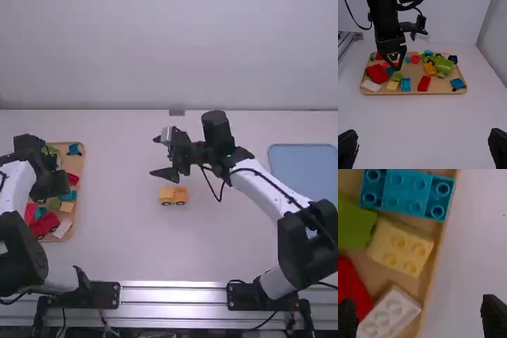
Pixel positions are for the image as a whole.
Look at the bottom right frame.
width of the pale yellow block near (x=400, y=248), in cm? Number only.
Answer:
4.5
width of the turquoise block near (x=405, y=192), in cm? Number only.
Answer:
3.2
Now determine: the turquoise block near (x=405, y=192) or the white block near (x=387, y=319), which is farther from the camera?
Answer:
white block
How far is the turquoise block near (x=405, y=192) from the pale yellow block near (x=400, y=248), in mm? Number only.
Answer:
43
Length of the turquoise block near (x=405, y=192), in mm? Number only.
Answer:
64
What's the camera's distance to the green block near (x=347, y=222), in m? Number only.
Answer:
0.169
